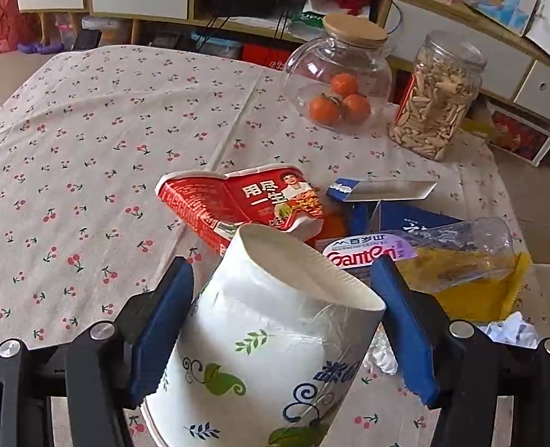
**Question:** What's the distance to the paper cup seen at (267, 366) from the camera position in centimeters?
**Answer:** The paper cup seen at (267, 366) appears at a camera distance of 8 centimetres.

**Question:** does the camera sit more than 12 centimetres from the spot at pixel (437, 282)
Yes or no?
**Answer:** Yes.

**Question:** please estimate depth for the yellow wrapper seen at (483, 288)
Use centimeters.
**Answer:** Relative to the camera, the yellow wrapper seen at (483, 288) sits at a depth of 26 centimetres.

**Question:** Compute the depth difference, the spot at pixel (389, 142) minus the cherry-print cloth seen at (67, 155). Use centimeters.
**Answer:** The front-to-back separation from the cherry-print cloth seen at (67, 155) back to the spot at pixel (389, 142) is 9 centimetres.

